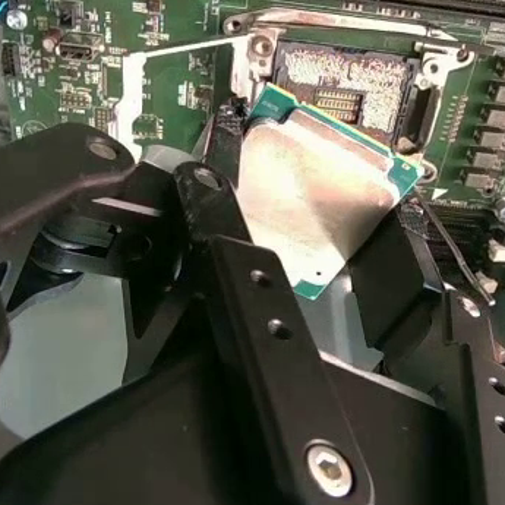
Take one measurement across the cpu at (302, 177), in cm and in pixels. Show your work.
True size ≈ 4.2 cm
Opposite edges: (247, 129), (368, 236)
Size in the image = √((368 - 247)² + (236 - 129)²) = 162 px
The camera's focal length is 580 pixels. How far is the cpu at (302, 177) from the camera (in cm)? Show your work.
Depth = focal length · true size / size in the image = 580 · 4.2 / 162 = 15.0 cm
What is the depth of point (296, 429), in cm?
6.7
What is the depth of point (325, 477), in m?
0.063
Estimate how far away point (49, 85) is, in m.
0.248
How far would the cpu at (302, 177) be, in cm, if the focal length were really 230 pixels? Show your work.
Depth = focal length · true size / size in the image = 230 · 4.2 / 162 = 6.0 cm
